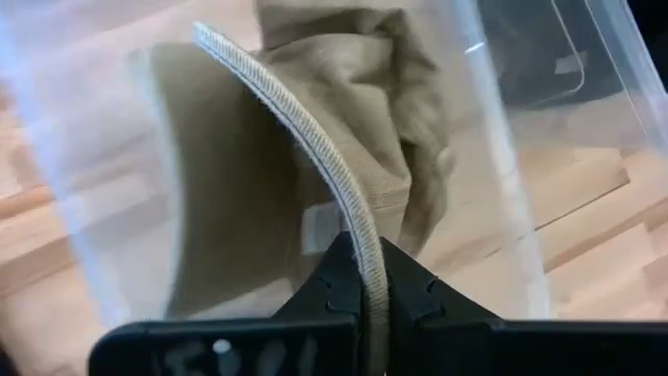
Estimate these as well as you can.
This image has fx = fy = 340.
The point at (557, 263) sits 0.366m from the camera.
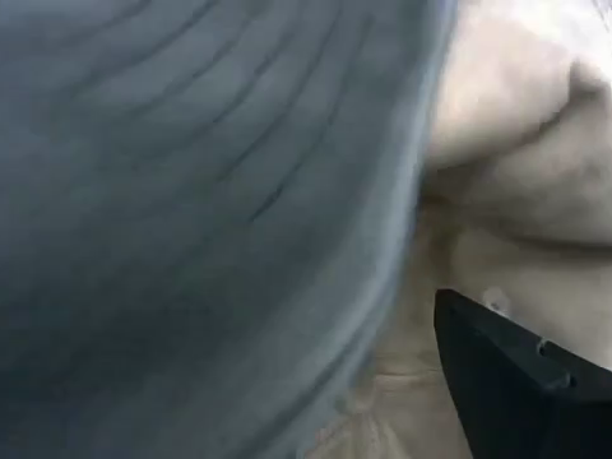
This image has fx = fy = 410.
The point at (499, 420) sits 0.072m from the camera.
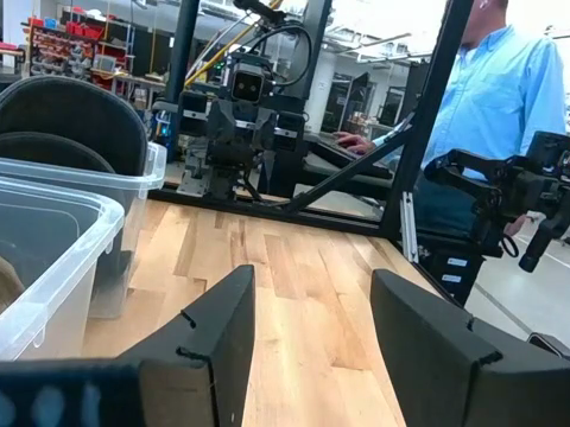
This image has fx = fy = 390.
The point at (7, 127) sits 0.361m from the camera.
